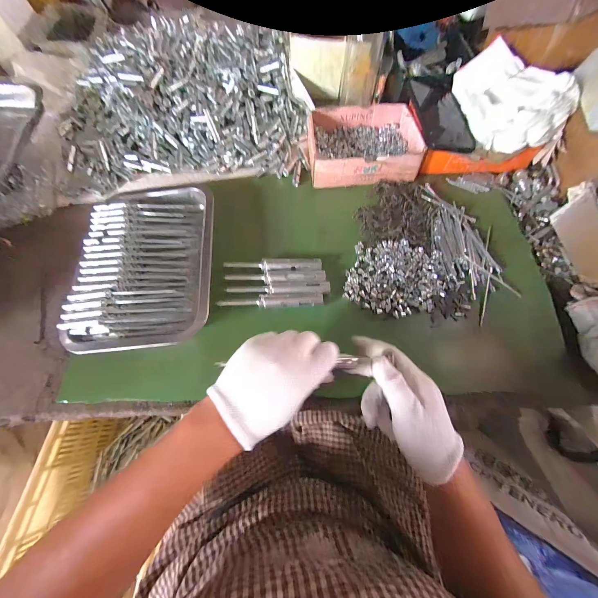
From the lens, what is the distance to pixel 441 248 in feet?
1.241

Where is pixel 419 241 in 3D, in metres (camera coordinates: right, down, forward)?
(0.182, -0.088, 0.382)

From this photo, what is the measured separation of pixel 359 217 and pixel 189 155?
1.103 feet

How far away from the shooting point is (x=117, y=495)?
21.0cm

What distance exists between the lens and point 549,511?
358 millimetres

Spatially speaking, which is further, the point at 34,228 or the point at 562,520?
the point at 34,228

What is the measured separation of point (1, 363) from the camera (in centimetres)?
34.4

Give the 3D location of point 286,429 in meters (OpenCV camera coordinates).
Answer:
(-0.021, 0.222, 0.428)

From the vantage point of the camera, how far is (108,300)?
32.4 centimetres

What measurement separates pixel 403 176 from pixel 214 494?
0.563 m

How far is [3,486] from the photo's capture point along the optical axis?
0.568 m

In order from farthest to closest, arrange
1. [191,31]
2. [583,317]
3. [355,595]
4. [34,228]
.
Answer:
[191,31] > [34,228] > [583,317] > [355,595]

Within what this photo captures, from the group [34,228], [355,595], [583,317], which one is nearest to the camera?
[355,595]

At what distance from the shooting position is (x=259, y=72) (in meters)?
0.490

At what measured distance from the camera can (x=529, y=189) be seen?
411 millimetres

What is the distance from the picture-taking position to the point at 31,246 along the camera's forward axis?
404 millimetres

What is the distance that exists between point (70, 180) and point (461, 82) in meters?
0.694

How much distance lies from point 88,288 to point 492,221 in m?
0.591

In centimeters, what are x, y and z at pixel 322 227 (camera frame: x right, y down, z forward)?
(3.9, -11.7, 41.4)

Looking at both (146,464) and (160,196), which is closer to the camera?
(146,464)

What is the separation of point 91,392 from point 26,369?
0.348ft

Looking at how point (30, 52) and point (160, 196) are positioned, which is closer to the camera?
point (160, 196)

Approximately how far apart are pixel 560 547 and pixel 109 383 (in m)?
0.620
